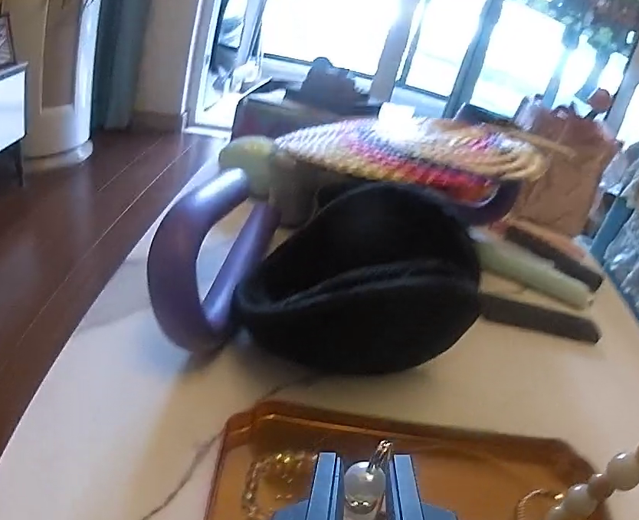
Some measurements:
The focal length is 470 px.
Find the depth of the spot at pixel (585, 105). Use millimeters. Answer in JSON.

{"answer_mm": 610}

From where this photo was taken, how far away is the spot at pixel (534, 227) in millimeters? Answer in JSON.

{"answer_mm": 689}

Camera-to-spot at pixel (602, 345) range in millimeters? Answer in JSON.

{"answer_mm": 441}

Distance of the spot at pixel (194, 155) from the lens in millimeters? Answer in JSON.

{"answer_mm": 1751}

